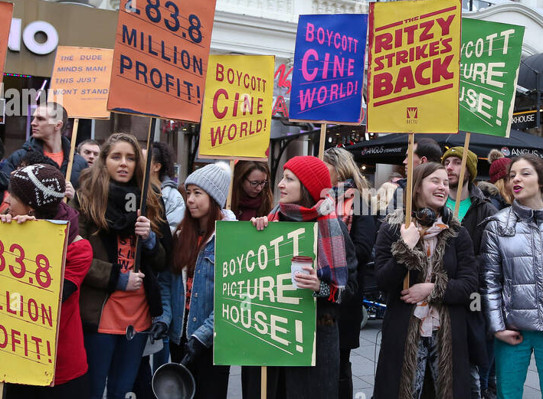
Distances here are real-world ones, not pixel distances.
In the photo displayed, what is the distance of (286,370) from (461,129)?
2.38 metres

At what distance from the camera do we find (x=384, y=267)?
360cm

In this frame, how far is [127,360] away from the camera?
3.99 metres

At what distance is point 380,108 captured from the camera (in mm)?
4158

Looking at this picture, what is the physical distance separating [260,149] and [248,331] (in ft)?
6.12

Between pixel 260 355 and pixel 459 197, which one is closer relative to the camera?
pixel 260 355

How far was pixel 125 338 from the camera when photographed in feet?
12.9

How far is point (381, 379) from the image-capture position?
11.8ft

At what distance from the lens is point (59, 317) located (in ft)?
10.5

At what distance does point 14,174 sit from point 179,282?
142 centimetres

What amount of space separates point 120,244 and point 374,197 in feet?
8.52

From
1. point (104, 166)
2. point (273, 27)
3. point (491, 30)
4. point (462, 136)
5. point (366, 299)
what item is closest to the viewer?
point (104, 166)

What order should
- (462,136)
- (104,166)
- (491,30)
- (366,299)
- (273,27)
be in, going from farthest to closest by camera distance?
(273,27)
(462,136)
(366,299)
(491,30)
(104,166)

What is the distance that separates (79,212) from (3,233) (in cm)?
74

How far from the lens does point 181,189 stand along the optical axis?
567 cm

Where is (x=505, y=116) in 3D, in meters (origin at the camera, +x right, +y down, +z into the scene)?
(1.77, -0.63, 4.71)

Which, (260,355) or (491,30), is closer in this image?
(260,355)

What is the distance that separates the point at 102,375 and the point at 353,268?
1584 mm

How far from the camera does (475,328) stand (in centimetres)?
379

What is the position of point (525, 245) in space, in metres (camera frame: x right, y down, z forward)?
(1.48, 0.26, 3.58)

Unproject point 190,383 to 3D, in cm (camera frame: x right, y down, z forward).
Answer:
(-44, 101, 357)

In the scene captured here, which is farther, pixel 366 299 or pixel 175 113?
pixel 366 299

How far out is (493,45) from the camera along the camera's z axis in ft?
15.9
